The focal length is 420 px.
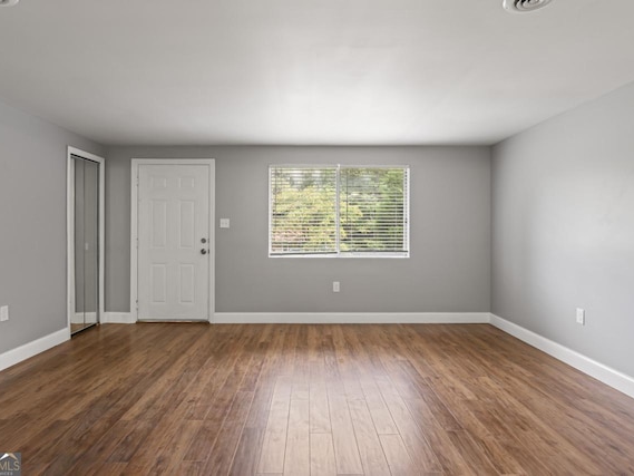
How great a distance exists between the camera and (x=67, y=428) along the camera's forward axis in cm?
256

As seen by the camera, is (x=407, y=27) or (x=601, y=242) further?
(x=601, y=242)

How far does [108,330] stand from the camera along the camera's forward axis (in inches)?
206

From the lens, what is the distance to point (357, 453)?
2.34m

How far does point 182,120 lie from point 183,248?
6.41 ft

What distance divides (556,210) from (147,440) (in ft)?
13.7

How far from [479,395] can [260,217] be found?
350 cm

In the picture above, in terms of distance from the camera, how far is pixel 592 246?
3.78m

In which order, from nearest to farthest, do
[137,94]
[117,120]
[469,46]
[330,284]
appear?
[469,46]
[137,94]
[117,120]
[330,284]

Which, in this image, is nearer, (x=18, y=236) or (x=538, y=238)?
(x=18, y=236)

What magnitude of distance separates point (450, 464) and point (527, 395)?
134 centimetres

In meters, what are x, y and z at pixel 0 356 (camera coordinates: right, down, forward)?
(-2.81, 1.05, 3.63)

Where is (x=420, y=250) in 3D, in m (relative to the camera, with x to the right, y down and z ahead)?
(1.41, 0.17, 5.73)

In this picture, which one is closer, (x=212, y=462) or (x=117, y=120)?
(x=212, y=462)

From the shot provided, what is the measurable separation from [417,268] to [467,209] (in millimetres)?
1063

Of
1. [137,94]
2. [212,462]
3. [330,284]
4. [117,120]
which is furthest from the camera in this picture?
[330,284]

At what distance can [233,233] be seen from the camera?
5.66 meters

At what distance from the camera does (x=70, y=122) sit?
439 centimetres

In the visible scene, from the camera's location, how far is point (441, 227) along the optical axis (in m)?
5.74

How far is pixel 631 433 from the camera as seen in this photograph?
2640mm

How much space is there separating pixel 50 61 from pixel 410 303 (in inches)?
187

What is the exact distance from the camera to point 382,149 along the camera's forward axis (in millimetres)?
5749

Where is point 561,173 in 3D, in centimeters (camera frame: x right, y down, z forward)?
(242, -64, 421)
